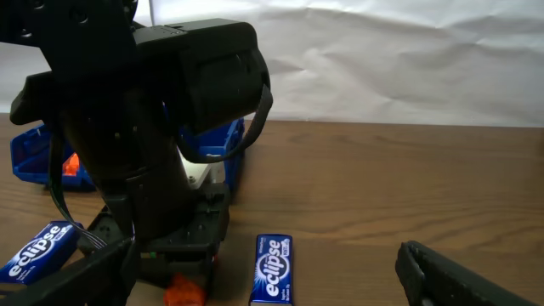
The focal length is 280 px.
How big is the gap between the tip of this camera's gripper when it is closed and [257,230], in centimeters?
24.6

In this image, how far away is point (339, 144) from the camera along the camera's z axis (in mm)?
525

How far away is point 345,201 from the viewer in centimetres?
38.4

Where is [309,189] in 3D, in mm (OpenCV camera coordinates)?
(58, 50, 407)

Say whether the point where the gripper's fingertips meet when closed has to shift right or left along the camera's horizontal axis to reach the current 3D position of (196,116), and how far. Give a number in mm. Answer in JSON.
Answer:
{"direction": "left", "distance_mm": 44}

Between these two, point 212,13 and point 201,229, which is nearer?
point 201,229

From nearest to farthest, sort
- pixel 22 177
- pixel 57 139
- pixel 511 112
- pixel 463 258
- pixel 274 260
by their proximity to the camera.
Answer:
pixel 57 139
pixel 274 260
pixel 463 258
pixel 22 177
pixel 511 112

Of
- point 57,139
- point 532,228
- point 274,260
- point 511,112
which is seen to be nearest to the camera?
point 57,139

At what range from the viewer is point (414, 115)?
60.0cm

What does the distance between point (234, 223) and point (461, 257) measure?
0.849 ft

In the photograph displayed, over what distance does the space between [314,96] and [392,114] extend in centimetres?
17.4

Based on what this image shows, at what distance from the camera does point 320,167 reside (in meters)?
0.460

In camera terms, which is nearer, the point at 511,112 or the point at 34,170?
the point at 34,170

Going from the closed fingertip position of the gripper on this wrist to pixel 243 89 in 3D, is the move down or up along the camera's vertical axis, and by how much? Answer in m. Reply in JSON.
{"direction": "up", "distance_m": 0.072}

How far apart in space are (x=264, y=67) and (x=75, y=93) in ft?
0.354

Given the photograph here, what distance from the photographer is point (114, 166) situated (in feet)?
0.516

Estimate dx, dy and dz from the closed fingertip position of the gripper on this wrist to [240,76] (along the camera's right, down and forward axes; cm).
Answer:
(-1.9, -8.0, 7.5)

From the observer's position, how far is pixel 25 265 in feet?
0.878

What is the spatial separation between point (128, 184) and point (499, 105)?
0.707 meters

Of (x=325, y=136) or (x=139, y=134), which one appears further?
(x=325, y=136)

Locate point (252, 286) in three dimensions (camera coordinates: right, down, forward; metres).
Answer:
(-0.018, 0.128, 0.271)

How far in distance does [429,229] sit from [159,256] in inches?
12.06

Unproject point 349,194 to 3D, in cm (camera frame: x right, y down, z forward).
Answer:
(11.3, 5.5, 39.7)

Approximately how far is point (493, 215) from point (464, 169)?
11.2 cm

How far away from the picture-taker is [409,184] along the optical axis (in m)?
0.418

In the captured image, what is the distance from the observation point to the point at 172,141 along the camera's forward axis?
0.589 ft

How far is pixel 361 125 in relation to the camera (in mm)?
601
